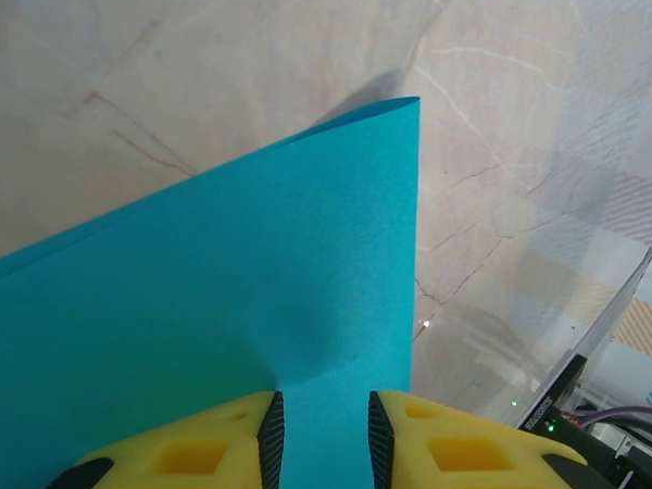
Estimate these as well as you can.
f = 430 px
[request] Estimate the camera's range to the spot at pixel (637, 37). No need to be exact.
[reply] 0.16 m
[request] how much deeper in the frame is the spot at pixel (643, 41) than the spot at pixel (322, 451)
No need to be exact.
[reply] 0.05 m
[request] As seen in the photo, which lies farther from the camera: the spot at pixel (406, 366) or the spot at pixel (440, 171)?
[reply] The spot at pixel (406, 366)
[request] What depth does the camera see the spot at pixel (411, 58) at? No need to be exact.
[reply] 0.08 m
